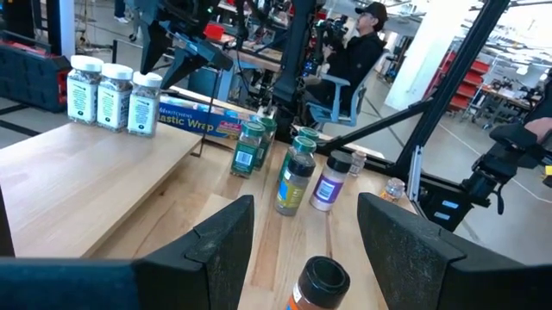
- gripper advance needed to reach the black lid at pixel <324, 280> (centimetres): 10.6
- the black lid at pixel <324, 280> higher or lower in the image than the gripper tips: lower
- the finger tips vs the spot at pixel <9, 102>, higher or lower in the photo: lower
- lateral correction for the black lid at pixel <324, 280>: right
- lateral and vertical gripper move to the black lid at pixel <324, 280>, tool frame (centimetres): right 3.3 and down 13.9
